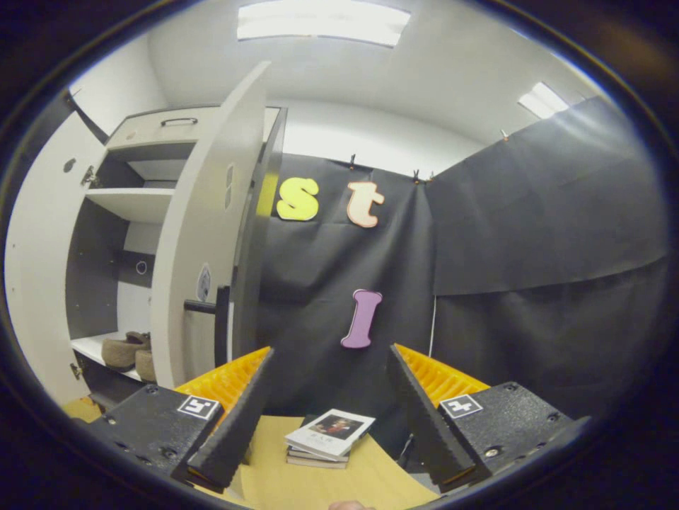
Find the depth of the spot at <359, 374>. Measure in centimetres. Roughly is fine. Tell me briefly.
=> The range from the camera to the spot at <359, 374> is 83 cm.
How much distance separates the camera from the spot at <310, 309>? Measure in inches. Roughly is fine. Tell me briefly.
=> The spot at <310, 309> appears at a camera distance of 34 in.
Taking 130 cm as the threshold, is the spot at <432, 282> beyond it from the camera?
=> No
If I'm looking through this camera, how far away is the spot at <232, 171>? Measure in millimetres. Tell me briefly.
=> The estimated depth of the spot at <232, 171> from the camera is 242 mm.
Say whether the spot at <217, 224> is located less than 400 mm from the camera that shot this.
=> Yes
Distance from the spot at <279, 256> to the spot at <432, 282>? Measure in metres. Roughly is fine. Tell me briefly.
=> Measured in 3D, the distance from the spot at <432, 282> to the spot at <279, 256> is 0.67 m.
